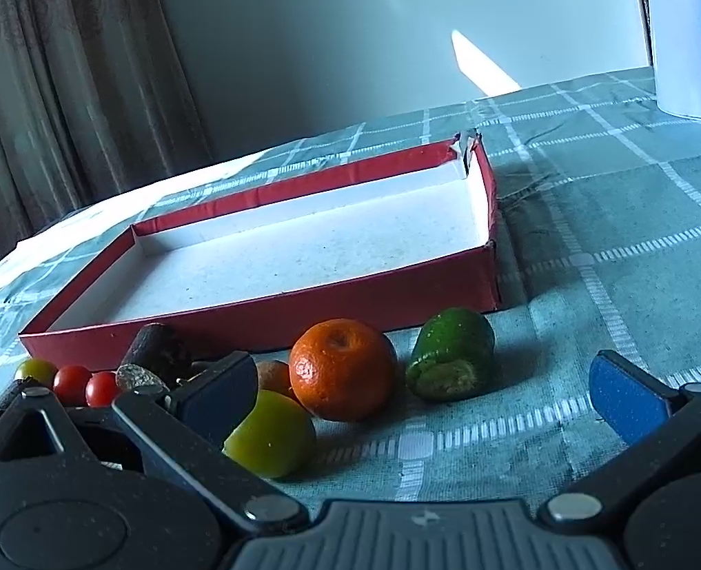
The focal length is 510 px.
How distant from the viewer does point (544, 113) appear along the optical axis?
1.630ft

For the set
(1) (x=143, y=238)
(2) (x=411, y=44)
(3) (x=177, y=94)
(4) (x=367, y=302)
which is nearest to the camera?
(4) (x=367, y=302)

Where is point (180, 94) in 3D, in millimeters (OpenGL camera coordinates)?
(-500, 526, -1347)

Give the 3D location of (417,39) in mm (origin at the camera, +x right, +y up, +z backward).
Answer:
(140, 550, -1062)

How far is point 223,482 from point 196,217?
40.0 cm

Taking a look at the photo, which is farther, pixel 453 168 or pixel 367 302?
pixel 453 168

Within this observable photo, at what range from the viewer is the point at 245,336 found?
25.9cm

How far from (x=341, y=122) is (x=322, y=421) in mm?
1132

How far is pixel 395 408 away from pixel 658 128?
0.360m

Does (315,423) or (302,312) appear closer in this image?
(315,423)

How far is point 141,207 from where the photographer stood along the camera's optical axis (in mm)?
644

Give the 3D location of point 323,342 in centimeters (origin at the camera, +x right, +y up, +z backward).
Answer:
(-1.1, -2.2, -20.1)

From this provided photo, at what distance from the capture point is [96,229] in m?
0.634

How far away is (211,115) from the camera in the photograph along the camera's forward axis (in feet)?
4.521

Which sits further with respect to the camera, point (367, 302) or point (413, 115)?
point (413, 115)

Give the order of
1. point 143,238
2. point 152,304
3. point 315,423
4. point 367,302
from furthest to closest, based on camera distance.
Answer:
point 143,238, point 152,304, point 367,302, point 315,423

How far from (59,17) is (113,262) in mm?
902

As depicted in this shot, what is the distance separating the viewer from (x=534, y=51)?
0.967 meters

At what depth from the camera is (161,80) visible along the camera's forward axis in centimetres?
131.2

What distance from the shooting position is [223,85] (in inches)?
51.73

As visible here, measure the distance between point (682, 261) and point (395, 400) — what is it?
6.13 inches

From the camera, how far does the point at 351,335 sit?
20.4 centimetres

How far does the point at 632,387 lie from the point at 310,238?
0.297 m
